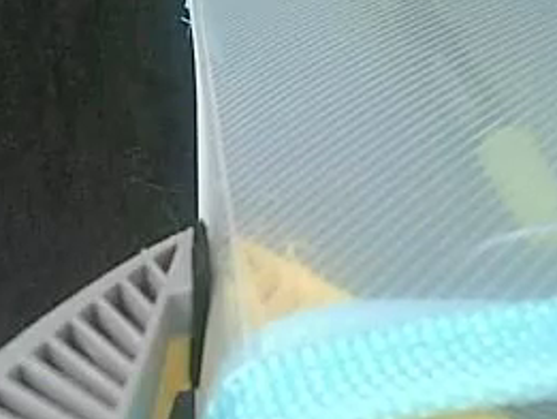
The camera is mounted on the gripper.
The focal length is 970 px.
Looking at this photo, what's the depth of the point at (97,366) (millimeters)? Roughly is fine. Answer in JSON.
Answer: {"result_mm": 112}
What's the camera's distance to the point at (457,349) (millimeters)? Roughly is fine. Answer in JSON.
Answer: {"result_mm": 103}
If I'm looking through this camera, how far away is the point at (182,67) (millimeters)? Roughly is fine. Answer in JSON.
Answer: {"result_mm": 279}
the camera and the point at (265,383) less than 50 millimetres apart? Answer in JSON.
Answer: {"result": false}
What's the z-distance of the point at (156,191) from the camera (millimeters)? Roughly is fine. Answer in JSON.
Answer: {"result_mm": 285}
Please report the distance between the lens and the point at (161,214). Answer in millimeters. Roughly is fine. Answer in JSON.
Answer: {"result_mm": 286}
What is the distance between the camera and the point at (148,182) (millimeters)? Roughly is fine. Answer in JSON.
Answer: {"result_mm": 284}
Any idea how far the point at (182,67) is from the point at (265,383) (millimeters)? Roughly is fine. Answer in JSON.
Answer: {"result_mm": 188}
